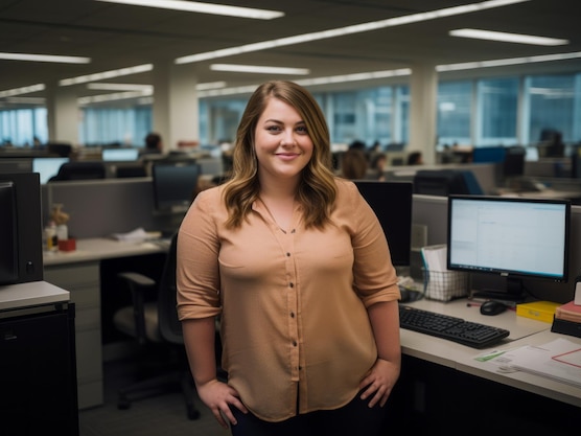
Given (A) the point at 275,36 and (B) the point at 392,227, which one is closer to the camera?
(B) the point at 392,227

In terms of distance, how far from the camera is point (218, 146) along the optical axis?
13.7 m

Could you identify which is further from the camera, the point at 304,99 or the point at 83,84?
the point at 83,84

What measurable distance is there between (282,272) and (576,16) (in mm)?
6312

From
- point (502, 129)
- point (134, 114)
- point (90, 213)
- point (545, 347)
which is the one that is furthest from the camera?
point (134, 114)

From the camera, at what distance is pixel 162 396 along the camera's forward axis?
3354 millimetres

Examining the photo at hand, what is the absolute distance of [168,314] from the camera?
2.98 m

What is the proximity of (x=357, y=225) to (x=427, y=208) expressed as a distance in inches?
46.6

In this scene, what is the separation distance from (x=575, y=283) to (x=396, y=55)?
8.40 meters

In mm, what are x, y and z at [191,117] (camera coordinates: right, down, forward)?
(-1600, -1627, 10678)

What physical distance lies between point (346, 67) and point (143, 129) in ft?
44.4

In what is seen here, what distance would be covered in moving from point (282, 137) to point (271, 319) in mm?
426

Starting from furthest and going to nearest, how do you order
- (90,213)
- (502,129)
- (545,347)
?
(502,129) > (90,213) > (545,347)

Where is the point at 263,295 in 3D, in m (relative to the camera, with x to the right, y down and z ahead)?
(-0.06, 0.18, 1.52)

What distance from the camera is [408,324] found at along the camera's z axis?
2.08 metres

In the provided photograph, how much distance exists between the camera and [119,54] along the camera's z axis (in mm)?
9474

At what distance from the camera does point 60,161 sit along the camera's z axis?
5216 mm

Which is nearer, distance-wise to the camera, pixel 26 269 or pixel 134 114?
pixel 26 269

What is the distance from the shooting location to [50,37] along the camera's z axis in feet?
24.8

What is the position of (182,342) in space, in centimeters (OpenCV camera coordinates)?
(-49, 56, 296)

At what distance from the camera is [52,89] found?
29.8 ft

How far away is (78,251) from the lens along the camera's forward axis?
336 cm

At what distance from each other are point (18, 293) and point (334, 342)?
115cm
